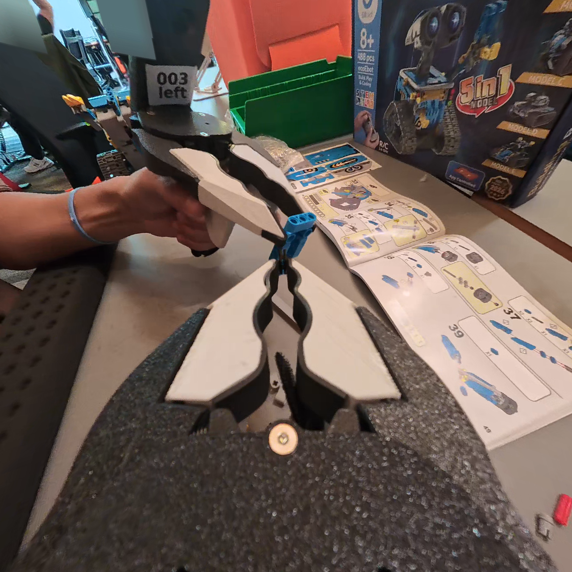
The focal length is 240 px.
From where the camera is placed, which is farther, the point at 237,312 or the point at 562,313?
the point at 562,313

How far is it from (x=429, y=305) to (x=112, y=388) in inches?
11.97

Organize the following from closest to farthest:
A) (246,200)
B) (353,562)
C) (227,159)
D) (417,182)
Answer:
(353,562)
(246,200)
(227,159)
(417,182)

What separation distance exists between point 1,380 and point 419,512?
1.093 feet

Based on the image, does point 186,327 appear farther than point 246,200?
No

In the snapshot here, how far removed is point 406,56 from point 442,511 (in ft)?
1.534

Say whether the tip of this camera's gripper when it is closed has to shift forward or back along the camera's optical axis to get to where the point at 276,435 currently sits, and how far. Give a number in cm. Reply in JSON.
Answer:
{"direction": "back", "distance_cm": 9.9}

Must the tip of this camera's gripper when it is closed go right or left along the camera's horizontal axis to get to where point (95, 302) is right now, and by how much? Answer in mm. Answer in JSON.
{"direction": "left", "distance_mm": 228}

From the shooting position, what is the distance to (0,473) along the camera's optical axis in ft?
0.555

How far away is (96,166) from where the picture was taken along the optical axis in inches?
39.00

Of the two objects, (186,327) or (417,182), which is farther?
(417,182)

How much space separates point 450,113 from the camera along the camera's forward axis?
30.9cm

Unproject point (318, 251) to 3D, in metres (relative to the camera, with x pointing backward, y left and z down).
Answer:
(-0.303, -0.042, -0.043)

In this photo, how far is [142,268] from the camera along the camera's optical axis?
327 mm

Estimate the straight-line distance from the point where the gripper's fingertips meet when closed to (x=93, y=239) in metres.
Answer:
0.281

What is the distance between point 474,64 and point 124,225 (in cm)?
43.0

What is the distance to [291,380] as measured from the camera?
8.04 inches

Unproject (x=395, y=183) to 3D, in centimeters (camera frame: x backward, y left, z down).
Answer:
(-37.6, -17.2, -16.0)

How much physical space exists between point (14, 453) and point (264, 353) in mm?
242

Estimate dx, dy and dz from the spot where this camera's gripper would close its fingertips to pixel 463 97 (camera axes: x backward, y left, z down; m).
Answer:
(-0.136, -0.214, -0.212)

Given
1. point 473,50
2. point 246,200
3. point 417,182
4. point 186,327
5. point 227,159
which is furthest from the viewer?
point 417,182

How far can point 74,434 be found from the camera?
19.9 cm

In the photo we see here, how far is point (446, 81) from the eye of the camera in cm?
29.6

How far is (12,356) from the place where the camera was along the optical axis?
0.232 m

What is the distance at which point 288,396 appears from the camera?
19.5cm

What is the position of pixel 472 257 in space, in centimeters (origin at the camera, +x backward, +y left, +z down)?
(-24.5, -19.0, -2.9)
